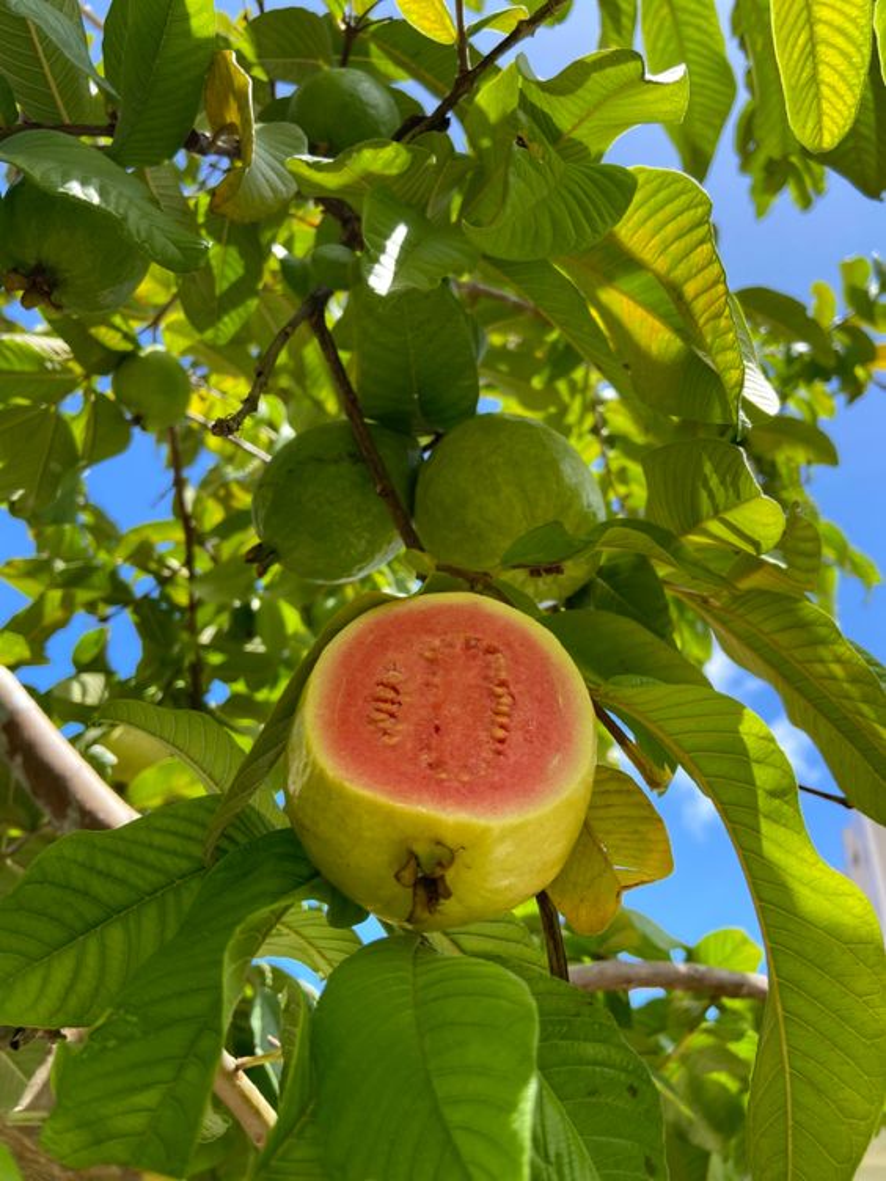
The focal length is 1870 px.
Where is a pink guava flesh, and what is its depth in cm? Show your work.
Pixel: (448, 709)
Opposite edges: (313, 687), (580, 724)
Size in pixels = √((580 - 313)² + (724 - 687)²) = 270 px
Actual size ≈ 6.5 cm
Distance = focal length · actual size / size in pixels = 1870 · 6.5 / 270 = 45.0 cm
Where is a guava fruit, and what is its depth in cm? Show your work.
Pixel: (442, 759)
Opposite edges: (407, 922), (473, 595)
Size in pixels = √((473 - 407)² + (922 - 595)²) = 334 px
Actual size ≈ 7.8 cm
Distance = focal length · actual size / size in pixels = 1870 · 7.8 / 334 = 43.7 cm
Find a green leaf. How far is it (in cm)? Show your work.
Pixel: (172, 1023)
Opposite edges: (84, 1167), (285, 831)
Size in pixels = √((285 - 84)² + (1167 - 831)²) = 392 px
Actual size ≈ 8.2 cm
Distance = focal length · actual size / size in pixels = 1870 · 8.2 / 392 = 39.1 cm
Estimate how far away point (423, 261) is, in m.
0.51
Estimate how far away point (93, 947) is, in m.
0.44
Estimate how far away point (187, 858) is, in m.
0.46
